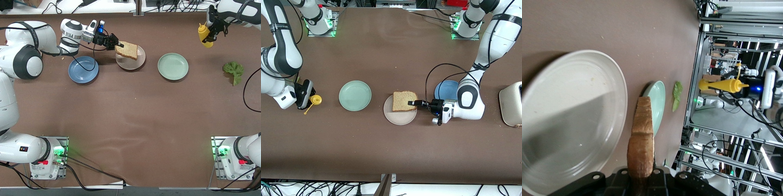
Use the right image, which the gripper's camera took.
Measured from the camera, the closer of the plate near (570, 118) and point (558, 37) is point (558, 37).
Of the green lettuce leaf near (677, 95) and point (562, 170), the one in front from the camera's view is point (562, 170).
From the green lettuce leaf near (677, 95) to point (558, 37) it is 717 millimetres.
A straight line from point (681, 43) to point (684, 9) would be 147 millimetres long.
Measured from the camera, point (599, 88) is 258 millimetres away.
